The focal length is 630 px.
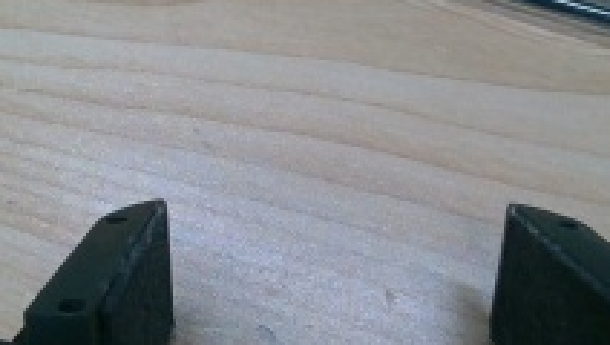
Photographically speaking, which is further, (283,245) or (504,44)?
(504,44)

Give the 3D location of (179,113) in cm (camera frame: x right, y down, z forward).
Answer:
(-2.6, -1.2, 13.0)

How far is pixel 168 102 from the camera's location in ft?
0.43

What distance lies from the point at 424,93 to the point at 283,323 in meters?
0.06

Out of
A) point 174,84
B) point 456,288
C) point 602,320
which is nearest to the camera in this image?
point 602,320

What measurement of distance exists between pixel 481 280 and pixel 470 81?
0.05 metres

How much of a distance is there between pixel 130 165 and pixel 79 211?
14 millimetres

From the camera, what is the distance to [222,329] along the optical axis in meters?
0.10

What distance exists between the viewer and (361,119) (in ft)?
0.43

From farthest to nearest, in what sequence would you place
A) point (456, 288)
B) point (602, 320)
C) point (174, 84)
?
1. point (174, 84)
2. point (456, 288)
3. point (602, 320)

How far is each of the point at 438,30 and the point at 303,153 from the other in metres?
0.05

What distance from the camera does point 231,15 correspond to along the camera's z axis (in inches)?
5.78

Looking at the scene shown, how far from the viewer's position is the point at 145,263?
7.9 centimetres

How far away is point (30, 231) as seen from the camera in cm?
11.4

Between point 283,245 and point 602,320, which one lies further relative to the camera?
point 283,245

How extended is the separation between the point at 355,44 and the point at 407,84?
1.6 cm

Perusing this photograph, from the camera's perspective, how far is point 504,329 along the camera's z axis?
0.326 feet

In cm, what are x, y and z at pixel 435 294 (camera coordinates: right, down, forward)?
(2.3, 2.2, 10.9)

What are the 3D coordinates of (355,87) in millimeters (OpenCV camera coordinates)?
(11, -18, 136)

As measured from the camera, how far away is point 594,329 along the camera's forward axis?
70mm

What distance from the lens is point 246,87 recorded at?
0.442 feet

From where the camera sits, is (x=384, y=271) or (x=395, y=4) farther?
(x=395, y=4)
